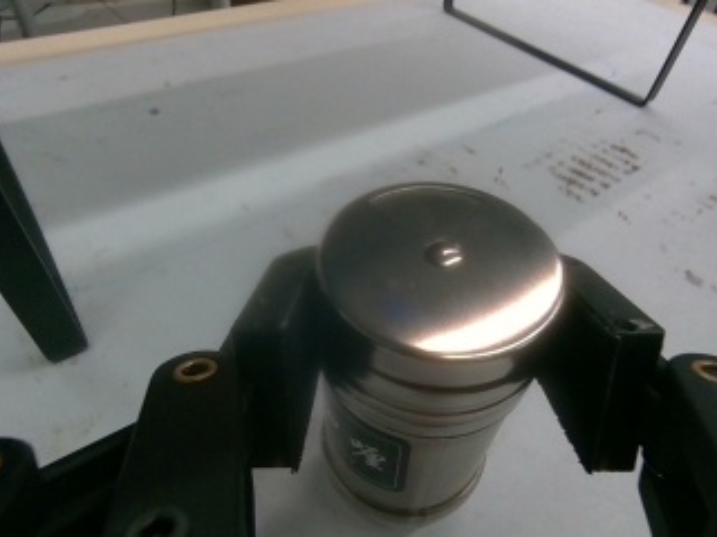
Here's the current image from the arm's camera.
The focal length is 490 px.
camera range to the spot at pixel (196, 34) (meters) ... 0.350
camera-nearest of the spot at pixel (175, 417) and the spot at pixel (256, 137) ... spot at pixel (175, 417)
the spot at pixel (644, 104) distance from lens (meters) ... 0.322
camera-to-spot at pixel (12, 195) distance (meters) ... 0.214
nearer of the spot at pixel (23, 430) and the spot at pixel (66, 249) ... spot at pixel (23, 430)
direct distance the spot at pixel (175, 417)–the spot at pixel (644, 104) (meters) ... 0.365
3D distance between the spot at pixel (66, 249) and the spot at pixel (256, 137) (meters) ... 0.110
